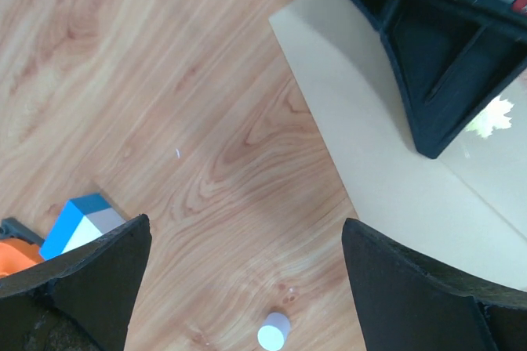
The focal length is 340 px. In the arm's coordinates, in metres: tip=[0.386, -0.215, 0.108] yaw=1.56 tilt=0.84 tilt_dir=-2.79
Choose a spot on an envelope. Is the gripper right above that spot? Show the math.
Envelope: pixel (474, 206)
Where the gripper would land: (296, 195)
Gap right in the image ≈ 0.109 m
Gap up in the image ≈ 0.000 m
Image right, in the arm's axes = (cos(yaw), sin(yaw)) = (cos(1.56), sin(1.56)) = (0.011, 1.000)
Image up, in the arm's axes = (-sin(yaw), cos(yaw)) = (-1.000, 0.011)
Move = gap right × image right + gap up × image up = 0.109 × (0.011, 1.000) + 0.000 × (-1.000, 0.011) = (0.001, 0.109) m
Target = tip + move = (0.386, -0.215) + (0.001, 0.109) = (0.387, -0.106) m
Distance to move = √(0.001² + 0.109²) = 0.109 m
Lined up (within 0.02 m)? 0.109 ≥ 0.02, so no
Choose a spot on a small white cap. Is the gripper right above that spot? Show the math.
Small white cap: pixel (274, 331)
Where the gripper would land: (296, 195)
Gap right in the image ≈ -0.010 m
Gap up in the image ≈ -0.095 m
Image right, in the arm's axes = (cos(yaw), sin(yaw)) = (cos(1.56), sin(1.56)) = (0.011, 1.000)
Image up, in the arm's axes = (-sin(yaw), cos(yaw)) = (-1.000, 0.011)
Move = gap right × image right + gap up × image up = -0.010 × (0.011, 1.000) + (-0.095) × (-1.000, 0.011) = (0.095, -0.011) m
Target = tip + move = (0.386, -0.215) + (0.095, -0.011) = (0.481, -0.226) m
Distance to move = √(0.095² + (-0.011)²) = 0.096 m
Lined up (within 0.02 m)? 0.096 ≥ 0.02, so no
